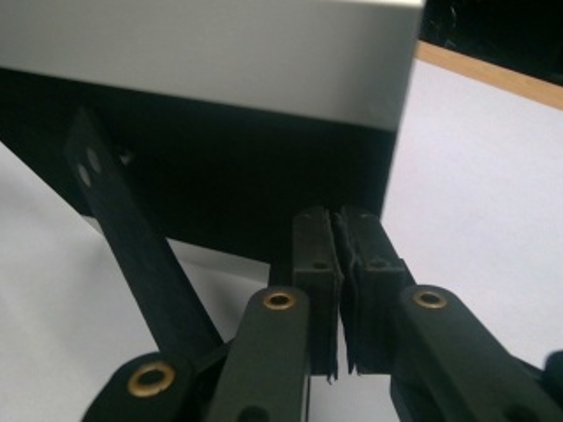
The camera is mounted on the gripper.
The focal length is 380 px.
Which is the far one, the surface at (521,336) or the surface at (11,231)? The surface at (11,231)
Report the depth value at the surface at (178,115). 93 millimeters
So is the surface at (456,194) further from the camera than 200 millimeters, would you say? Return a boolean. True
What distance separates the surface at (433,183) from the camera? 258 millimeters
I'd like to know the distance between the surface at (342,394) and the surface at (521,336). 93 millimeters
Please report the distance between the lens and the surface at (342,394). 165 millimeters
Estimate the camera's range to the surface at (301,296). 70 millimeters
